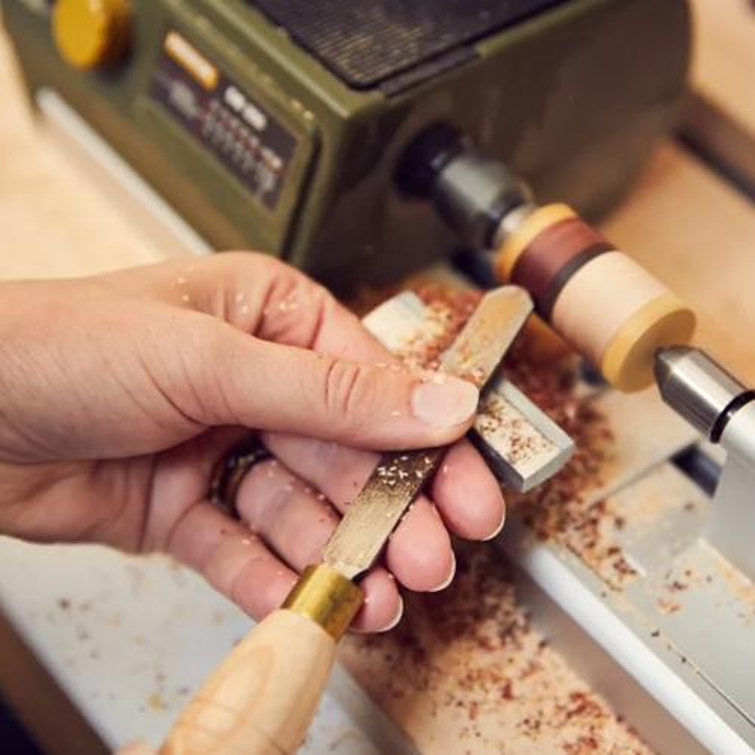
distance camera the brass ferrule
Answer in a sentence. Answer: In this image, the depth of the brass ferrule is roughly 33.2 cm.
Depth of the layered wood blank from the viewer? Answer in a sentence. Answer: The distance between the lens and the layered wood blank is 37.8 cm.
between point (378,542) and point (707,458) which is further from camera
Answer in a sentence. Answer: Of point (378,542) and point (707,458), the one with the larger depth is point (707,458).
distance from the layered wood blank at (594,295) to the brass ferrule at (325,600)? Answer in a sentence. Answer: The segment joining the layered wood blank at (594,295) and the brass ferrule at (325,600) has a length of 10.3 cm.
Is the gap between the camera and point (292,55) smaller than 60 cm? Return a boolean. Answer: true
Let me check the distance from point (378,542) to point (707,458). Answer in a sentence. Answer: The real-world distance between point (378,542) and point (707,458) is approximately 10.7 cm.
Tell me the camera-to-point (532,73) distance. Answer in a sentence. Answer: Point (532,73) is at a depth of 41.5 cm.
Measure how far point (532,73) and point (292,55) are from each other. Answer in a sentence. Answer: The distance of point (532,73) from point (292,55) is about 6.5 cm.
